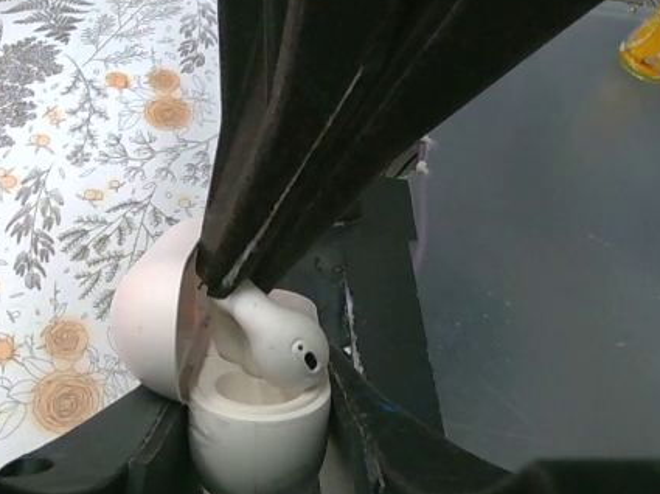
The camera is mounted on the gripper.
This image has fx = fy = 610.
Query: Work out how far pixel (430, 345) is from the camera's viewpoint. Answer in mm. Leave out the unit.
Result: 440
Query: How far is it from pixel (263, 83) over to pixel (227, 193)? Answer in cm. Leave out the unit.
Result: 1.9
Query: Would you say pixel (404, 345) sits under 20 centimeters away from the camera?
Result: Nope.
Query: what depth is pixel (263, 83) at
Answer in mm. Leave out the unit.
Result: 99
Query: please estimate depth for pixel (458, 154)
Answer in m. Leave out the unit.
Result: 0.567
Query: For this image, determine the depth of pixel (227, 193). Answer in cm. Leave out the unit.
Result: 9.7
